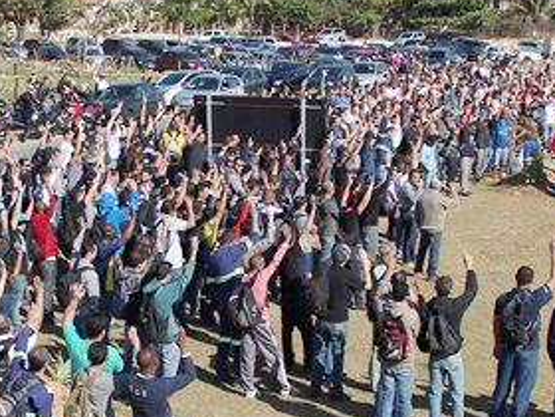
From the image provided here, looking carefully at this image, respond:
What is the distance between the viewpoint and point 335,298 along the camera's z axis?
11.5 metres

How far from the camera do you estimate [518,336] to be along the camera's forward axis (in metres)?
10.6

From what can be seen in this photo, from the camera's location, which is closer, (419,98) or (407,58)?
(419,98)

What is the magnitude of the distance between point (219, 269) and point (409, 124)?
462 inches

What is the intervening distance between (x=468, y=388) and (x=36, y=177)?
6525mm

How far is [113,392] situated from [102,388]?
0.18 meters

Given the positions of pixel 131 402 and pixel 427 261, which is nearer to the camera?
pixel 131 402

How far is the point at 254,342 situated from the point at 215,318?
2.50 meters

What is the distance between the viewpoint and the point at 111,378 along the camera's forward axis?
350 inches

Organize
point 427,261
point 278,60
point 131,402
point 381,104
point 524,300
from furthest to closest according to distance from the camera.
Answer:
point 278,60 > point 381,104 > point 427,261 > point 524,300 > point 131,402

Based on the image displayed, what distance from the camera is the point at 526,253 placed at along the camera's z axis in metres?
18.5

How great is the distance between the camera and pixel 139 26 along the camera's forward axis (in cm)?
7954

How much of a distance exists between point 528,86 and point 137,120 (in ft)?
42.9

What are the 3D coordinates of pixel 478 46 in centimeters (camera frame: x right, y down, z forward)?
(985, -790, 5967)

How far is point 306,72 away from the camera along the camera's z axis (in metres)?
40.9

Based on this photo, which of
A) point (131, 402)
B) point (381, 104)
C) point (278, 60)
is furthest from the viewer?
point (278, 60)

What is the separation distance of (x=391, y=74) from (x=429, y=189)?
2304cm

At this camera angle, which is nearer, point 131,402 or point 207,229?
point 131,402

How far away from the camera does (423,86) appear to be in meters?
32.5

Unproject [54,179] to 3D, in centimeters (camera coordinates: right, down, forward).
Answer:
(-281, -36, 1568)

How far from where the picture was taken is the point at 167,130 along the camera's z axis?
22.3 metres

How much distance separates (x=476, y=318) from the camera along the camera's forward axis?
15.2 meters

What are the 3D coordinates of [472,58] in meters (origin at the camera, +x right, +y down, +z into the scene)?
(8.69, -6.65, 54.26)
